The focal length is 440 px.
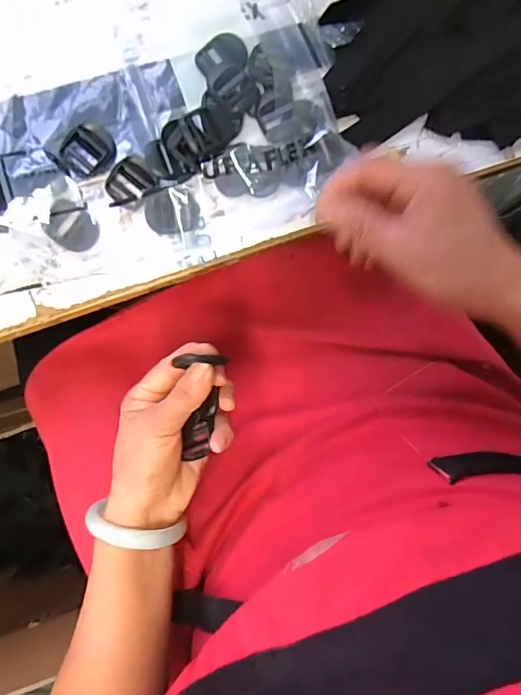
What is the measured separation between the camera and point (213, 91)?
346mm

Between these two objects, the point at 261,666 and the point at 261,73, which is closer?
the point at 261,666

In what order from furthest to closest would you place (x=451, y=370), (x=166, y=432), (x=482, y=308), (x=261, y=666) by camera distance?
(x=451, y=370)
(x=166, y=432)
(x=482, y=308)
(x=261, y=666)

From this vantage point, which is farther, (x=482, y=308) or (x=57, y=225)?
(x=57, y=225)

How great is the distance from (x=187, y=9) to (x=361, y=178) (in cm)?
22.6

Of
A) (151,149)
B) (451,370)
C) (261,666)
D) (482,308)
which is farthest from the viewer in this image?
(451,370)

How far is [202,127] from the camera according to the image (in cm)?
34.4

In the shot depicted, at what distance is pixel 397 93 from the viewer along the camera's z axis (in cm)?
35.5

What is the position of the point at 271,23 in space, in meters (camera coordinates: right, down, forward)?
(0.009, -0.254, 0.356)

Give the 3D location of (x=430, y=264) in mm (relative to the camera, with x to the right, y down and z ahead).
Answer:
(98, -47, 253)

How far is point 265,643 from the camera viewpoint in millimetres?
228

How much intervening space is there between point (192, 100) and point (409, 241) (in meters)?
0.21

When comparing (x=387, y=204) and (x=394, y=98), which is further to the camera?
(x=394, y=98)

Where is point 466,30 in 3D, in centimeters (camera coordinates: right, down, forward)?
(15.8, -24.2, 34.0)

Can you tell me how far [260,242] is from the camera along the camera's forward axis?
35.6 cm

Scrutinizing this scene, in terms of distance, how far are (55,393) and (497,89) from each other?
0.46 meters

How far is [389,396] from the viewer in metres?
0.38

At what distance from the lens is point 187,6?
1.180 ft

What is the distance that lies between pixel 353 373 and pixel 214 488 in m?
0.17

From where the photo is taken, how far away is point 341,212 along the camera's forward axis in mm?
273

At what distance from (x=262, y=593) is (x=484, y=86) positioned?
0.40m

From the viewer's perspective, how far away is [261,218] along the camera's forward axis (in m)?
0.36

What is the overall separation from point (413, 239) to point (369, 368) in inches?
7.74
